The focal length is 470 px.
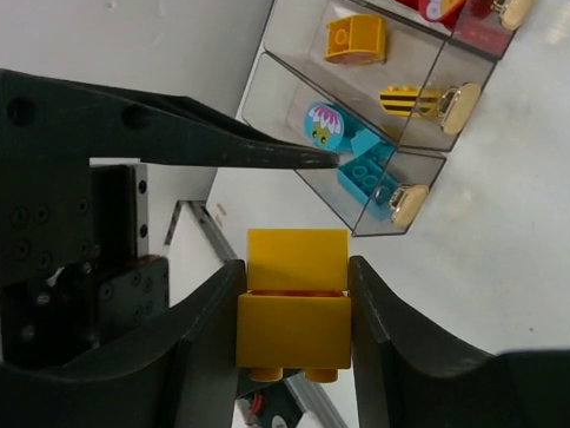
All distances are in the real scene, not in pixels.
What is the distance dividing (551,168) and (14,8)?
21.92 inches

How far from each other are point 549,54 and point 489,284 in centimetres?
16.8

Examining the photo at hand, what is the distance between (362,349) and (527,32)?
0.309m

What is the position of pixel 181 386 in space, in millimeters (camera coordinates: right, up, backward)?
(-16, -27, -75)

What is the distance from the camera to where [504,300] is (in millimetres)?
331

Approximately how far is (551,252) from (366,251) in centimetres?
17.4

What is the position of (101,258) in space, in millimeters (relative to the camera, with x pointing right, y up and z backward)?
(-75, -18, -197)

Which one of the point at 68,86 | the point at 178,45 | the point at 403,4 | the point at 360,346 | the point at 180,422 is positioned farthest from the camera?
the point at 178,45

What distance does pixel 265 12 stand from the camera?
668 millimetres

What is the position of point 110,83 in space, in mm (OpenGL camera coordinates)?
(-227, 170, -614)

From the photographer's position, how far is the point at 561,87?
298 mm

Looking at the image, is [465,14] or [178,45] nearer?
[465,14]

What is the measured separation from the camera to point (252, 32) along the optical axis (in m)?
0.673

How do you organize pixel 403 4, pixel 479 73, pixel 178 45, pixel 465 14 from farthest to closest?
pixel 178 45 > pixel 403 4 > pixel 479 73 > pixel 465 14

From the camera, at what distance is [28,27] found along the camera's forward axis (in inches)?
21.05

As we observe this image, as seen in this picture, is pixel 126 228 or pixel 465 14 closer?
pixel 126 228

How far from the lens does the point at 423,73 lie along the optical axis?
0.389 m

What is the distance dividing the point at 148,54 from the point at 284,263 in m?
0.557

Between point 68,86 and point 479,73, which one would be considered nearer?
point 68,86

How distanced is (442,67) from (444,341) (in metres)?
0.268

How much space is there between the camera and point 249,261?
144mm

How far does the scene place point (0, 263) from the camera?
135 mm

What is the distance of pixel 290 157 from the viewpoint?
0.559ft
